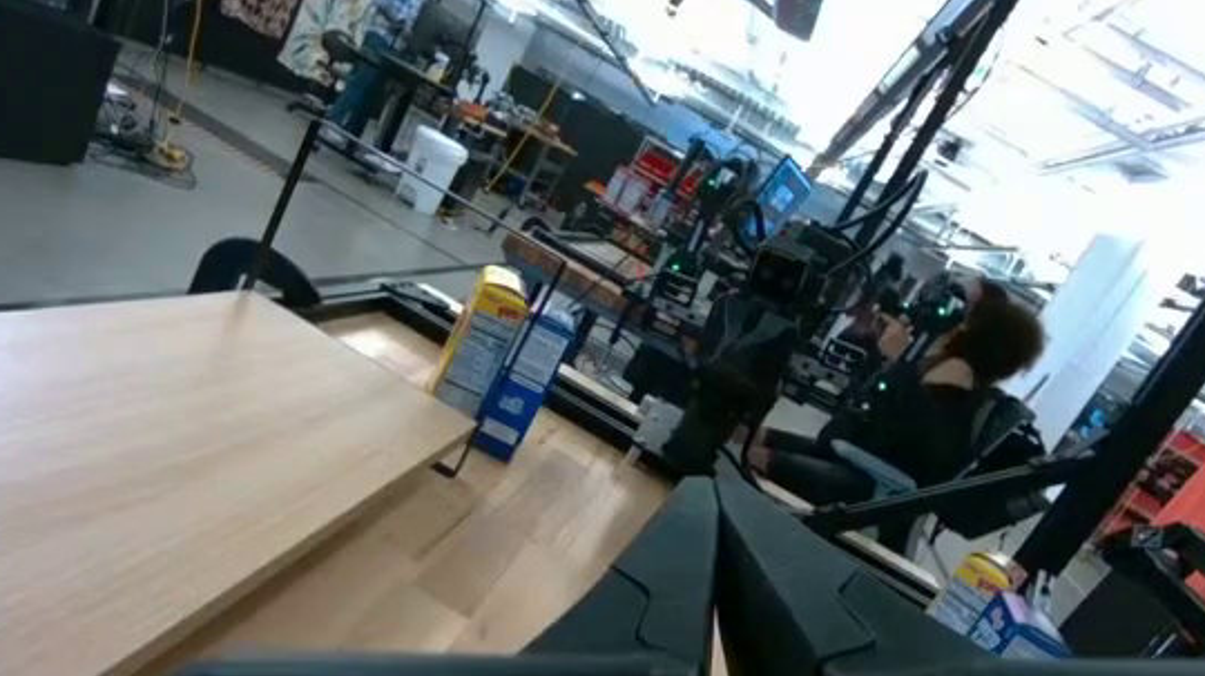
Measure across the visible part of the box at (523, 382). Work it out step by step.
Real size ≈ 12.7 cm
Endpoints: (489, 451), (558, 313)
Apparent size = sqrt((558 - 489)^2 + (451 - 313)^2) = 154 px
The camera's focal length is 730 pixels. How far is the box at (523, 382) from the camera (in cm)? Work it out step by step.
Depth = focal length * real size / apparent size = 730 * 12.7 / 154 = 60.2 cm
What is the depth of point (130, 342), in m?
0.381
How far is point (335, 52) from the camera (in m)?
5.106
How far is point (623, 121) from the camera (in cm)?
496.0
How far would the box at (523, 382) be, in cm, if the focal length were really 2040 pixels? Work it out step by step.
Depth = focal length * real size / apparent size = 2040 * 12.7 / 154 = 168.2 cm
